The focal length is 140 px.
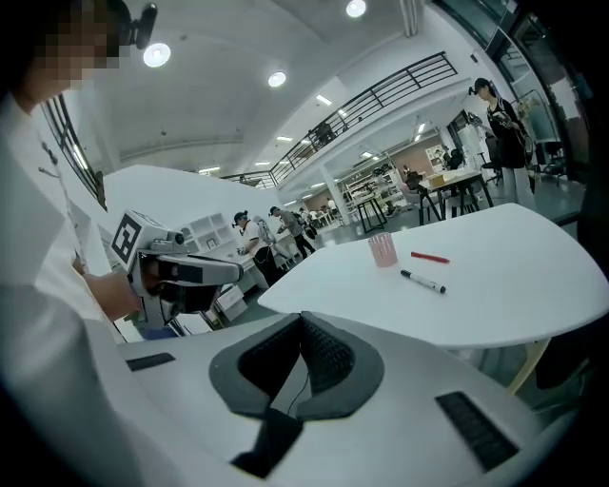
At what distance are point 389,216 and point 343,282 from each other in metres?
3.80

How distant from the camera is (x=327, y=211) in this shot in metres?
5.42

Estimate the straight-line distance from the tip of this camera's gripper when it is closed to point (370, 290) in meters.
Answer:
0.38

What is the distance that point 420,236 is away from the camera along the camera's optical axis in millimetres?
523

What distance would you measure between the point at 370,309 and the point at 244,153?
275.51 inches

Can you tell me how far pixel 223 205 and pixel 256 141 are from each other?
3.93m

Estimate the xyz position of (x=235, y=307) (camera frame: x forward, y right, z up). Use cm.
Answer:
(228.9, -118.3, -120.3)

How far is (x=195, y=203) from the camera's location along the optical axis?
251.6 centimetres

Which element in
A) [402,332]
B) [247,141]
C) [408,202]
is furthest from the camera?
[247,141]

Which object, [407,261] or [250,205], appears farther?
[250,205]

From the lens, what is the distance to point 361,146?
14.400 ft

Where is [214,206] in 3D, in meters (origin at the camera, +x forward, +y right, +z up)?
(2.813, -1.905, 0.727)

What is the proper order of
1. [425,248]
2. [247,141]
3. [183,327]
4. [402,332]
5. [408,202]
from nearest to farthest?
[402,332]
[425,248]
[183,327]
[408,202]
[247,141]

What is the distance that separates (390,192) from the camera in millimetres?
4083

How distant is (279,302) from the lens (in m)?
0.59

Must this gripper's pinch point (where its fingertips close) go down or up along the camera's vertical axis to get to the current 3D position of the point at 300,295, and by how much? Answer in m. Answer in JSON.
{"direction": "down", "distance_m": 0.180}

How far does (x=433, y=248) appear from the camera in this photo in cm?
40.3

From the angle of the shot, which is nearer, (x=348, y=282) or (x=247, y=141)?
(x=348, y=282)

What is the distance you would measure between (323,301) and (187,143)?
250.66 inches

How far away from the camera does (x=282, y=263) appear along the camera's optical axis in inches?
139.56

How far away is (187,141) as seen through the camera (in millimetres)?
3738

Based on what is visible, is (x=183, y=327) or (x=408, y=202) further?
(x=408, y=202)

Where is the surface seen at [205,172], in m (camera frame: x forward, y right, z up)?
(5.010, -4.043, 2.824)

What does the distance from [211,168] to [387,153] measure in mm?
6577

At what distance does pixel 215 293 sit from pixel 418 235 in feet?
2.43

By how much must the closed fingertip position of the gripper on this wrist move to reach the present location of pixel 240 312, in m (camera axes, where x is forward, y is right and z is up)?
(2.215, -1.108, -1.254)

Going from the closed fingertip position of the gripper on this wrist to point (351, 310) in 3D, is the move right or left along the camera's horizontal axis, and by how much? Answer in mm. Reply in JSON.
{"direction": "right", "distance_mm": 147}
